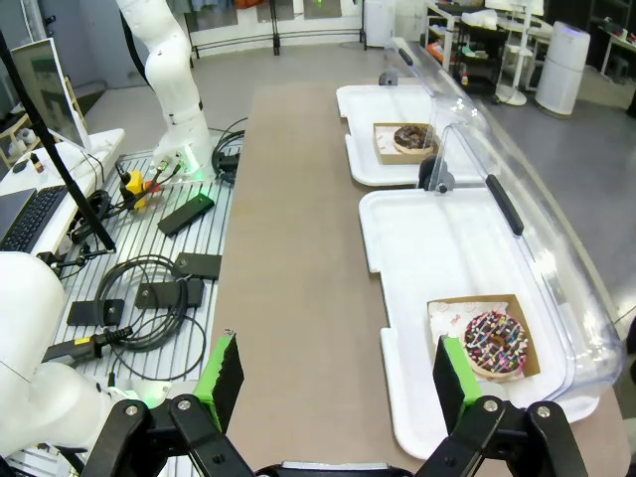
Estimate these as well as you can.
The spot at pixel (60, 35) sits 320.3 centimeters from the camera.
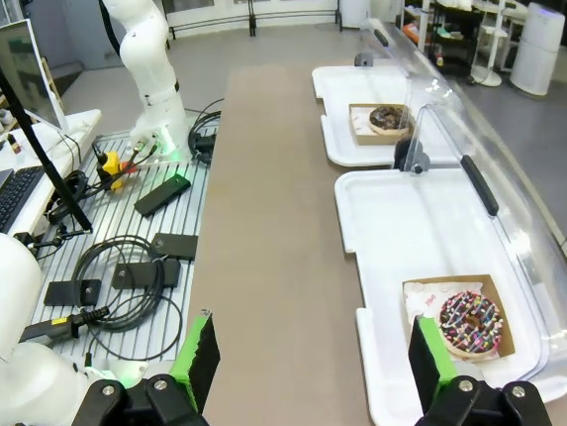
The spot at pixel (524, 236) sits 31.3 centimeters from the camera.
